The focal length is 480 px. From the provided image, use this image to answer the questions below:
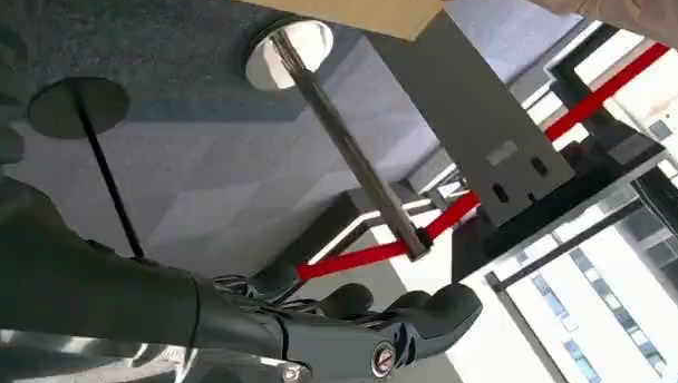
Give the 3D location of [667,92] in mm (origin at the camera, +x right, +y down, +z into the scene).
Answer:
(2046, -615, 2925)

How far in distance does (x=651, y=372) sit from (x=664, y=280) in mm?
612

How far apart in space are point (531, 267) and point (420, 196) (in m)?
1.300

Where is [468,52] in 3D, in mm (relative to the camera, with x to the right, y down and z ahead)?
(292, -313, 1069)

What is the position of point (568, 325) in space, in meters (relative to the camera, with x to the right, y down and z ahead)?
(1.601, 0.939, 3.359)

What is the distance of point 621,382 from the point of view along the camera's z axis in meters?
3.196

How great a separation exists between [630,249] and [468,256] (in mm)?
2624

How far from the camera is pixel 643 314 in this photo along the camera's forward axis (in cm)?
311.0

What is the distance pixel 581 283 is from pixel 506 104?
2747mm

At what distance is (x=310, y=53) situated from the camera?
1388 mm

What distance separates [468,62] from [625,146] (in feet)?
1.250

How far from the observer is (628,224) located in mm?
3148

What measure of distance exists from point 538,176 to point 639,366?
2865mm

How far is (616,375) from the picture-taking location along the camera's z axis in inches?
126.37

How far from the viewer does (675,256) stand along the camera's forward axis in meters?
2.997

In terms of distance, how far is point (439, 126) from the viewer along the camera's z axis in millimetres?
1101

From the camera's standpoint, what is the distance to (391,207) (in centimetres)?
126.5

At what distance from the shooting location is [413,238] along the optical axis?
48.12 inches
